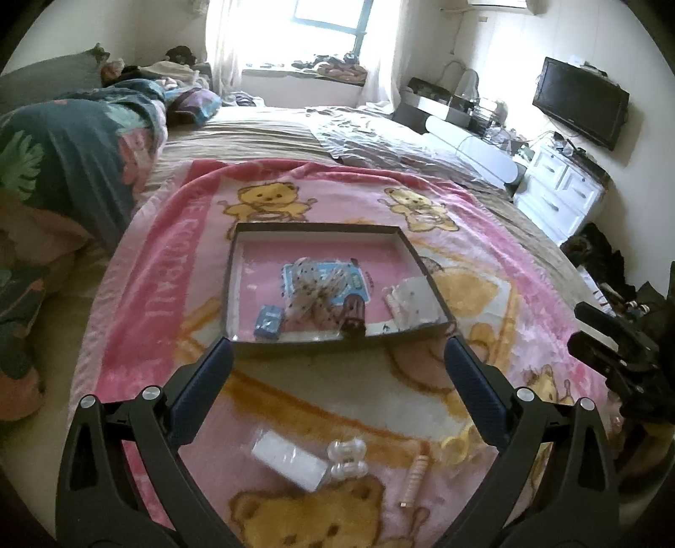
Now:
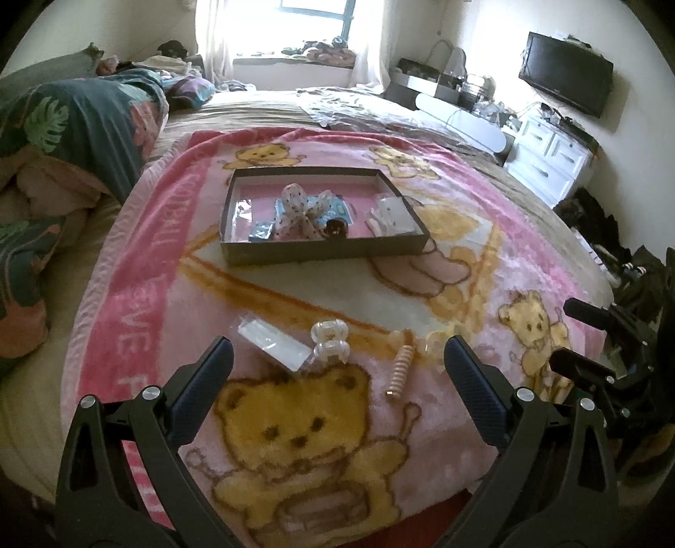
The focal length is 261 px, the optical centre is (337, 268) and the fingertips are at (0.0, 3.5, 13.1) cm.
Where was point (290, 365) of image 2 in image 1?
[307, 484]
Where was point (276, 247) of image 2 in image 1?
[287, 346]
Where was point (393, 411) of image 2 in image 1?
[404, 517]
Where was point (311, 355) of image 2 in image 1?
[328, 474]
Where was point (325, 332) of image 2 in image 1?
[343, 454]
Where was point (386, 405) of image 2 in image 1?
[398, 512]
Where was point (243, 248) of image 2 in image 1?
[249, 345]
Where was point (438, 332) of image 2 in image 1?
[454, 439]
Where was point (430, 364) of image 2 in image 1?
[443, 470]
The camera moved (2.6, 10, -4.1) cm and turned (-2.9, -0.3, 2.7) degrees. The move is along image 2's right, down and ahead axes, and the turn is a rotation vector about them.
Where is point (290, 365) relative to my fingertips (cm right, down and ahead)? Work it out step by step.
Same point in image 1: (307, 484)
Lens distortion: too large to triangulate
Estimated depth ≈ 22.5 cm
Right of the camera ≈ -4.2 cm
Down from the camera ≈ 8.9 cm
From the fingertips = (right, down, depth) - fingertips = (-4.2, 8.9, 22.5) - (0.0, 3.5, 13.1) = (-4.2, 5.4, 9.4) cm
If I closed now, would that point be between the fingertips? no
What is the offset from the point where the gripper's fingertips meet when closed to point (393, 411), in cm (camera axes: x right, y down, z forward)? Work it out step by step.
Same point in image 1: (404, 517)
Lens distortion: too large to triangulate
Estimated depth ≈ 21.7 cm
Right of the camera ≈ 5.4 cm
Down from the camera ≈ 13.5 cm
From the fingertips = (right, down, depth) - fingertips = (5.4, 13.5, 21.7) - (0.0, 3.5, 13.1) = (5.4, 10.0, 8.6) cm
If I closed now, would that point be between the fingertips? no
